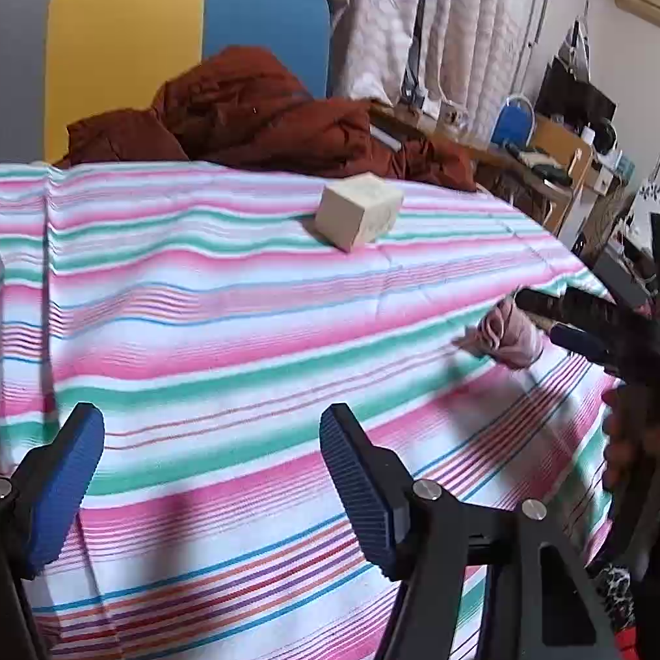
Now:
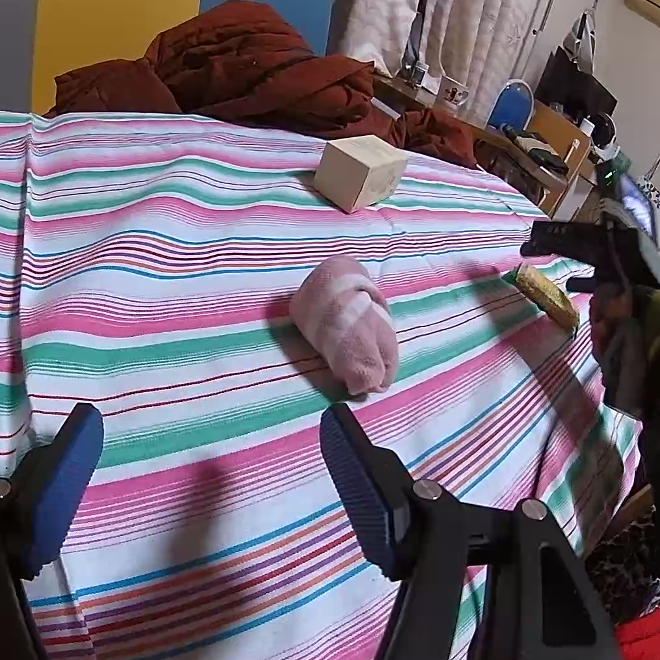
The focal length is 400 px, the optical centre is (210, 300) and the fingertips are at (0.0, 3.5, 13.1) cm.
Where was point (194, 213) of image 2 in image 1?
[203, 263]
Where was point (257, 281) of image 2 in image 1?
[261, 325]
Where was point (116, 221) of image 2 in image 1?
[132, 273]
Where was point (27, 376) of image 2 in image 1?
[59, 415]
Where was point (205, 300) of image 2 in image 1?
[214, 343]
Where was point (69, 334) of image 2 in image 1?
[94, 378]
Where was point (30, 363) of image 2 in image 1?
[61, 404]
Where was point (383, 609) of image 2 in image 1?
[378, 610]
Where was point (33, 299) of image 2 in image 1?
[61, 348]
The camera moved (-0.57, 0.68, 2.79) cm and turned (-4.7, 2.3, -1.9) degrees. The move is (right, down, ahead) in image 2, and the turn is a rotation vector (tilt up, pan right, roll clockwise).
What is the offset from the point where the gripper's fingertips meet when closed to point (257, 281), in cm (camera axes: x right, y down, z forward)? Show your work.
In image 1: (261, 325)
Lens distortion: small
With the camera's turn undone = (261, 325) rotated by (4.7, -2.3, 1.9) degrees = (244, 294)
Parallax in x = 244 - 257 = -13 px
Pixels from centre = 244 - 210 = 34 px
Depth = (focal length * move right - pixels from centre * move ahead) / parallax = (400 * (-0.57) - 34 * 2.79) / (-13) = (-228 - 94.86) / (-13) = -322.86 / (-13) = 24.8 cm
Right of the camera = (x - centre x) * depth / focal length = (257 - 210) * 24.8 / 400 = 2.9 cm
Down from the camera = (y - centre y) * depth / focal length = (281 - 300) * 24.8 / 400 = -1.2 cm
Offset = (right, down, depth) - fingertips = (2.9, -1.2, 24.8) - (0.0, 3.5, 13.1) = (2.9, -4.7, 11.7) cm
Between the fingers? no
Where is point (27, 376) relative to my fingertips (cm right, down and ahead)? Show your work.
In image 1: (59, 415)
Lens distortion: too large to triangulate
Estimated depth ≈ 14.6 cm
Right of the camera ≈ -7.3 cm
Down from the camera ≈ 3.1 cm
Offset = (right, down, depth) - fingertips = (-7.3, 3.1, 14.6) - (0.0, 3.5, 13.1) = (-7.3, -0.4, 1.5) cm
Between the fingers? no
